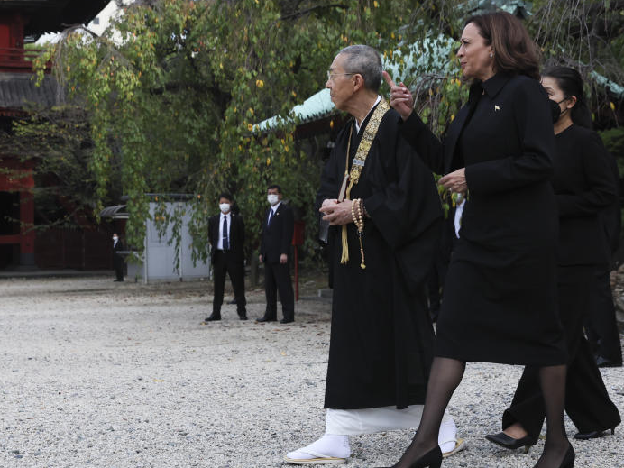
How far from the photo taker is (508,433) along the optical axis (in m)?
4.10

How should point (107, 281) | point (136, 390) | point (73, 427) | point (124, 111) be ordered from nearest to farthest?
point (73, 427)
point (136, 390)
point (124, 111)
point (107, 281)

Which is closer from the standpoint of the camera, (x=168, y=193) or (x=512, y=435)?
(x=512, y=435)

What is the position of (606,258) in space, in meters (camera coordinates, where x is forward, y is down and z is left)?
(4.33, 0.11, -1.34)

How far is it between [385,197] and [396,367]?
2.21ft

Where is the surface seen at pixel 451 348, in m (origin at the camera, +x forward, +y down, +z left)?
(3.43, 0.41, -0.50)

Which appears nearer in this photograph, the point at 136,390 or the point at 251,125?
the point at 136,390

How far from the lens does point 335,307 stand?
388 centimetres

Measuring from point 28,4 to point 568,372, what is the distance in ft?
79.5

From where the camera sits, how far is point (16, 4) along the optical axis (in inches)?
1001

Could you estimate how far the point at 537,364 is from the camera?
11.3 ft

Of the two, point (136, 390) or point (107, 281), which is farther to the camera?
point (107, 281)

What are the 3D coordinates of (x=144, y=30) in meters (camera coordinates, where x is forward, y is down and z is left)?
(14.25, -3.11, 2.55)

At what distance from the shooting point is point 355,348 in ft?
12.4

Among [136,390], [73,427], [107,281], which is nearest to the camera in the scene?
[73,427]

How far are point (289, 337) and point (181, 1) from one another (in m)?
7.93

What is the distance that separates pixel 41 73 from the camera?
14.6 m

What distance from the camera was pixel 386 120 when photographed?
386 centimetres

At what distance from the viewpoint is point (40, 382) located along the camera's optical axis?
650 cm

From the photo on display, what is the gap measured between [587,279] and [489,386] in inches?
77.3

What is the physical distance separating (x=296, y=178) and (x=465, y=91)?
23.6ft

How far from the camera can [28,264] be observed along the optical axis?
25872mm

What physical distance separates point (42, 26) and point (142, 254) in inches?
541
